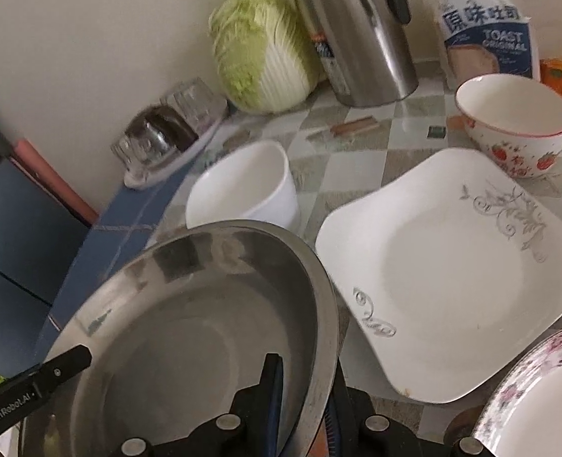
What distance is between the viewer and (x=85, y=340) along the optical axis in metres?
0.206

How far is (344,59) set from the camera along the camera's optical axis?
35.0 centimetres

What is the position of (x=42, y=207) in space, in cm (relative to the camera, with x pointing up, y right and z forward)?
(15.7, -111.7, 113.4)

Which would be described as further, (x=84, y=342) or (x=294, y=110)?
(x=294, y=110)

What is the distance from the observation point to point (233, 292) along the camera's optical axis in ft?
0.648

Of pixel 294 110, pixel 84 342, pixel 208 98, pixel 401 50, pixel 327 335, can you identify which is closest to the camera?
pixel 327 335

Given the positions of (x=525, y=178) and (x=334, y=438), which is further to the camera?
(x=525, y=178)

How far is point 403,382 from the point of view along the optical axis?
144 mm

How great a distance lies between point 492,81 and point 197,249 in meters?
0.320

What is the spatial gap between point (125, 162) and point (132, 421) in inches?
23.02

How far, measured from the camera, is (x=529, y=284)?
155 millimetres

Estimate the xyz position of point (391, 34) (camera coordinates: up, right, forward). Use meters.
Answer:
(0.253, 0.131, 0.319)

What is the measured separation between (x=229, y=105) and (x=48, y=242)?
3.789ft

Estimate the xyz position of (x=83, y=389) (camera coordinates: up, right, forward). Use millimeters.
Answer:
(-118, -160, 184)

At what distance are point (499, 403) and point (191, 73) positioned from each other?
0.751 metres

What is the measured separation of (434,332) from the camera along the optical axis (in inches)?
6.79

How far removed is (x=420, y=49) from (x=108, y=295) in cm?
55.4

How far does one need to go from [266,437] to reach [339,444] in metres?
0.020

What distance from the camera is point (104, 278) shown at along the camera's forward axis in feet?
1.432

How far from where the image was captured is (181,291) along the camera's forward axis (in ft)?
0.724

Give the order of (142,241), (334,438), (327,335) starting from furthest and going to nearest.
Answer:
(142,241), (327,335), (334,438)

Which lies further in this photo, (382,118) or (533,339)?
(382,118)

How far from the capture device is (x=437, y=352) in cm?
15.8
